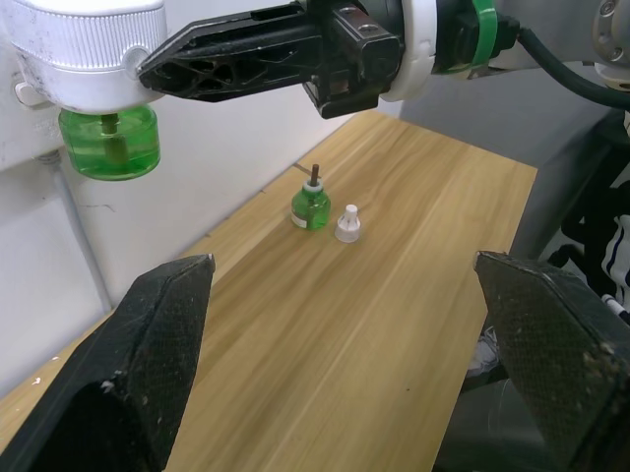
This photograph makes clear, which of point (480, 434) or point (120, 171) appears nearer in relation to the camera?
point (120, 171)

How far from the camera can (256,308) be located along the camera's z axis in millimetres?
365

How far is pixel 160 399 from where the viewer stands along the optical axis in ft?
0.218

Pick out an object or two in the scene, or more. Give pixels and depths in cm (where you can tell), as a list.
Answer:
- green liquid bottle (108, 143): 18.1 cm
- small clear cap (347, 224)

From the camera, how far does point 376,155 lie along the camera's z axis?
0.573 m

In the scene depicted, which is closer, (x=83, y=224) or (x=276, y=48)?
(x=276, y=48)

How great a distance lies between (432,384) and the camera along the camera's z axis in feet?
1.047

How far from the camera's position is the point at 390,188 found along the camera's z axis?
20.30 inches

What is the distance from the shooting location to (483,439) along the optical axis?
0.454 m

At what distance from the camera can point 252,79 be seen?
0.508 ft

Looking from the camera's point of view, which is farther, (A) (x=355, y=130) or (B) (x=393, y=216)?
(A) (x=355, y=130)

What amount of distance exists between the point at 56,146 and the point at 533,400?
10.36 inches

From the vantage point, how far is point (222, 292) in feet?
1.236

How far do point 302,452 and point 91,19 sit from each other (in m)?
0.283

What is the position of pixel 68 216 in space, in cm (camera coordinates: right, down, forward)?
(-17.6, -1.1, 28.0)

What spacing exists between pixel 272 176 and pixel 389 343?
0.924 feet

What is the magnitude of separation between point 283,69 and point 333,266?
0.272 meters

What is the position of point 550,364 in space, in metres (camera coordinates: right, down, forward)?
(0.045, 0.025, 0.072)
